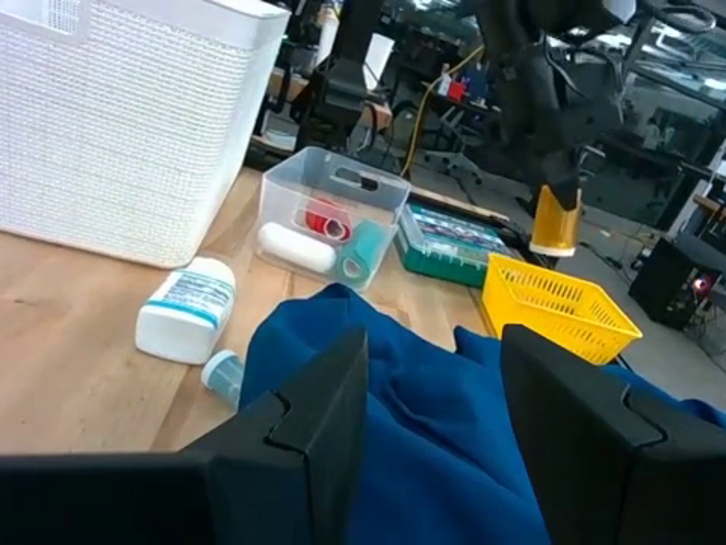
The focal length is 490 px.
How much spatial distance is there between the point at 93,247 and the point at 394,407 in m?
0.30

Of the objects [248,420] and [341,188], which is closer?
[248,420]

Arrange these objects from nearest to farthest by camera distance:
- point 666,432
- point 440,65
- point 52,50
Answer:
point 666,432
point 52,50
point 440,65

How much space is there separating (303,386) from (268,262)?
1.412 feet

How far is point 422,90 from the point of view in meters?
4.25

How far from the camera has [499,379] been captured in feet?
0.82

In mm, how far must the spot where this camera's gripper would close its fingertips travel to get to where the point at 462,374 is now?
138

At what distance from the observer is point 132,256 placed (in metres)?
0.42

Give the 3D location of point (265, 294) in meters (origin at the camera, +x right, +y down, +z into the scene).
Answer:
(-0.086, 0.020, 0.446)

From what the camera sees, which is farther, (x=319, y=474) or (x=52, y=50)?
(x=52, y=50)

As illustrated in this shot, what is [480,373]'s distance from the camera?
24.5 centimetres

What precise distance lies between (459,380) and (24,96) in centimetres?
34.4

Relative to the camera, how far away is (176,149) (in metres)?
0.37

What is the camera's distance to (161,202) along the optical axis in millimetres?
393

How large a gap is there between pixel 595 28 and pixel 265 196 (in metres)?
0.32

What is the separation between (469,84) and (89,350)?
431.7cm

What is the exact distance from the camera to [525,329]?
0.328ft

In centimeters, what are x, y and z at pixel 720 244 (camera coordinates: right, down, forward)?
(239.7, -18.7, 312.2)

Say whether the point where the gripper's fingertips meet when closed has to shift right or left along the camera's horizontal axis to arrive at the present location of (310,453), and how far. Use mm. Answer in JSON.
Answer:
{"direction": "left", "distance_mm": 24}

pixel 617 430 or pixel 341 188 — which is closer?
pixel 617 430

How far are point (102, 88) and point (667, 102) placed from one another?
538.0 centimetres

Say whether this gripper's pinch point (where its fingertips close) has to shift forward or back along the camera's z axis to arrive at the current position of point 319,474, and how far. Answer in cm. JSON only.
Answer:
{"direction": "back", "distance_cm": 4.2}

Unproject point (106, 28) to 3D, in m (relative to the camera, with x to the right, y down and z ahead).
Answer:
(-0.165, -0.158, 0.327)

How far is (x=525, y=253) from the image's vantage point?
0.76 meters

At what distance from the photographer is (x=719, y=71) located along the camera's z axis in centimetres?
436.7

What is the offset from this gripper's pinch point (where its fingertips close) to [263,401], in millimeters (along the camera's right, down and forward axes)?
(-32, 0, -36)

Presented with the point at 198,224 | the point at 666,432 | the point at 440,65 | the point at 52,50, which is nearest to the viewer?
the point at 666,432
